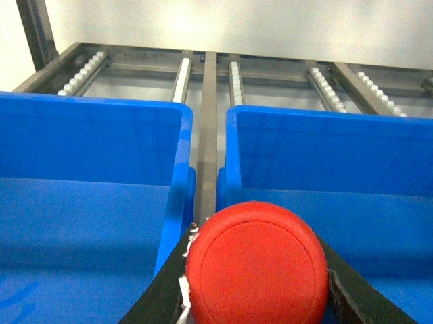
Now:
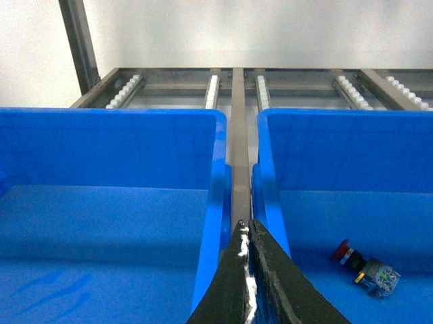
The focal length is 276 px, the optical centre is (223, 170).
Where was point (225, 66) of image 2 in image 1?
[198, 49]
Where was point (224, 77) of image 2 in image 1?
[196, 61]
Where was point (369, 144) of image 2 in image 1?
[338, 146]
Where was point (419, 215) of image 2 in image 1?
[380, 217]
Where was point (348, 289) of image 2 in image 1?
hidden
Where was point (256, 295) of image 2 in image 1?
moved
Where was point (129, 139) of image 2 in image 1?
[84, 131]
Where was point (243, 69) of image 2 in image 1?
[217, 54]
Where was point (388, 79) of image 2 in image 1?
[359, 74]
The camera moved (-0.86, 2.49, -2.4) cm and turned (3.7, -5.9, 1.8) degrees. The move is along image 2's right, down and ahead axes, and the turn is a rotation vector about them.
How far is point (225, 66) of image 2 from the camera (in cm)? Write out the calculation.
Match in image 1: (198, 49)
Lens distortion: small
Corrected for the turn = (198, 49) rotated by (-3.7, 5.9, -1.8) degrees = (223, 71)
Shift in y = 71 - 66 = 5 px, too small to triangulate
Depth ≈ 98.5 cm
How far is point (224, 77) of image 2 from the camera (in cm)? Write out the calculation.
Match in image 1: (196, 61)
Lens distortion: small
Corrected for the turn = (196, 61) rotated by (-3.7, 5.9, -1.8) degrees = (222, 82)
Shift in y = 82 - 77 = 5 px, too small to triangulate
Depth ≈ 97.2 cm
